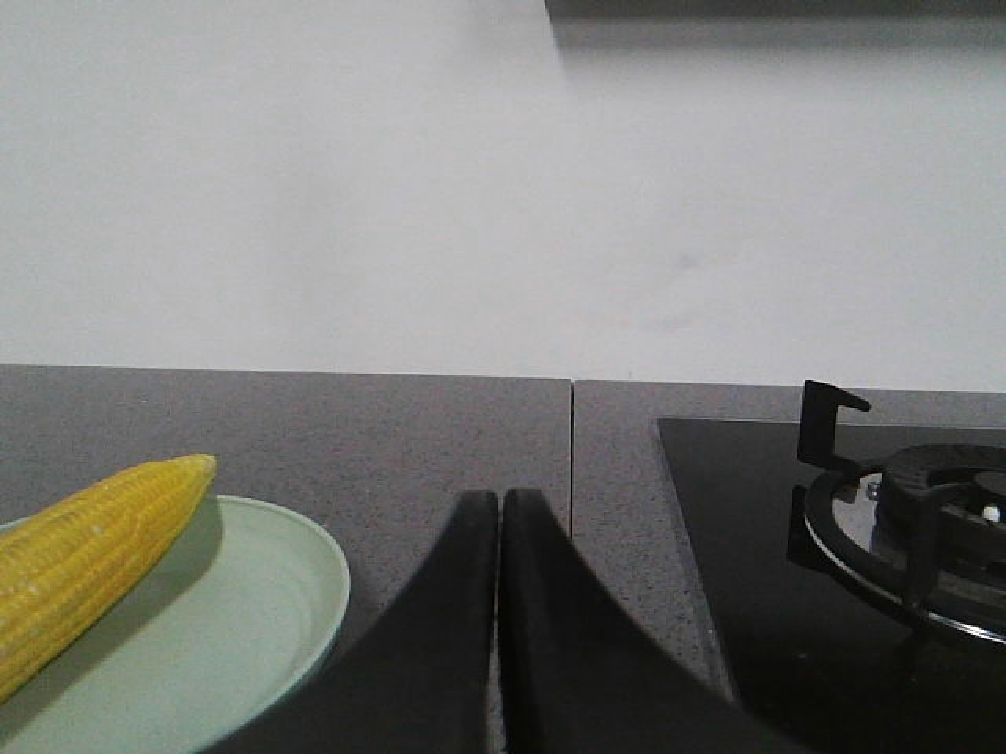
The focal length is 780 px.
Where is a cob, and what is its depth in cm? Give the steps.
Position in the image: (82, 550)
Edges: (44, 510), (120, 595)
Size in pixels = √((120 − 44)² + (595 − 510)²) = 114 px
True size ≈ 4.5 cm
Depth = focal length × true size ÷ size in pixels = 780 × 4.5 ÷ 114 = 30.8 cm
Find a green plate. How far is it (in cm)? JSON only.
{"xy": [231, 621], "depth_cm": 30.9}
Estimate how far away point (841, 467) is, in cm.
44.1
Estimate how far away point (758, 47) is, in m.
0.57
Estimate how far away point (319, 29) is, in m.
0.58
